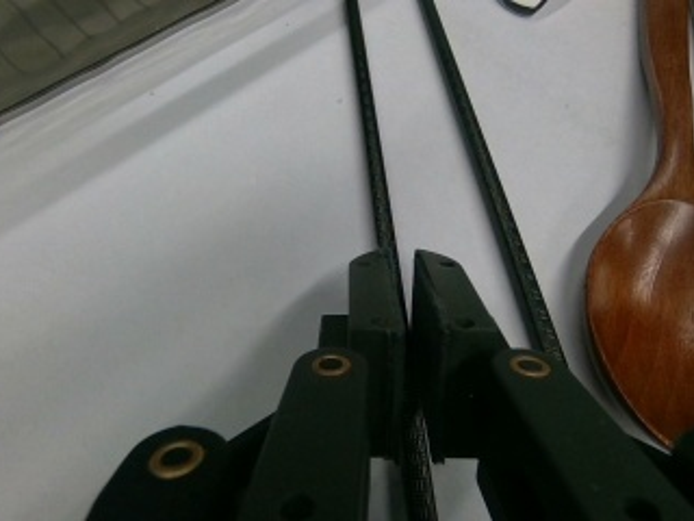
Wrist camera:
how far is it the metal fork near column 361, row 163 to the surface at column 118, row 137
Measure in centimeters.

I can't see the metal fork here.

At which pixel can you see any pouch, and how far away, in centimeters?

I can't spot any pouch.

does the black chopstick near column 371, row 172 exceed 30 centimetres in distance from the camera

No

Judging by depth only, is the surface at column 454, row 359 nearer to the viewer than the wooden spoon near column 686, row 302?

Yes

